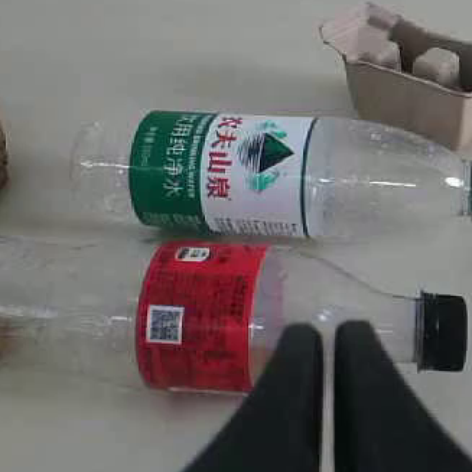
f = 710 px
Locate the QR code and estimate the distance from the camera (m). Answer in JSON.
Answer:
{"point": [165, 325], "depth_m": 0.280}
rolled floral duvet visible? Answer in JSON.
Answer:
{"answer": false}
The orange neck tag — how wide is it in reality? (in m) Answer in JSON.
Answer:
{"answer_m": null}
